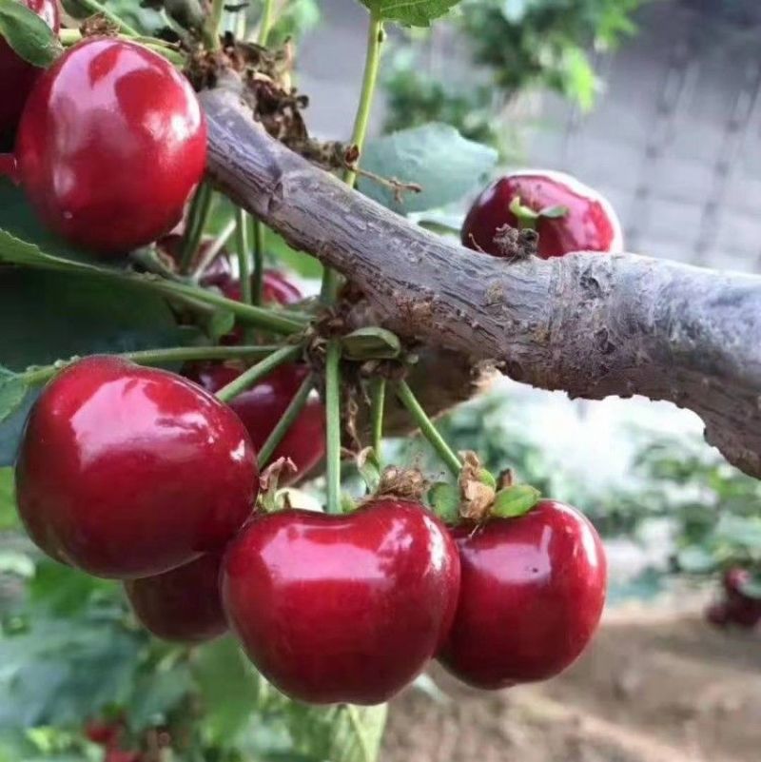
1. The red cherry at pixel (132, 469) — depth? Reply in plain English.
From the viewpoint of this photo, the red cherry at pixel (132, 469) is 17.2 centimeters away.
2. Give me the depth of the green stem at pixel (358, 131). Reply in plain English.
The green stem at pixel (358, 131) is at a depth of 20.9 centimeters.
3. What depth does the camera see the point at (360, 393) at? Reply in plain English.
Looking through the camera, the point at (360, 393) is about 20.1 centimeters away.
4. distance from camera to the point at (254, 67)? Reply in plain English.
In camera coordinates, the point at (254, 67) has a depth of 21.1 centimeters.
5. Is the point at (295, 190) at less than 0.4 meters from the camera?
Yes
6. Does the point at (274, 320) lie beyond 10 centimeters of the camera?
Yes
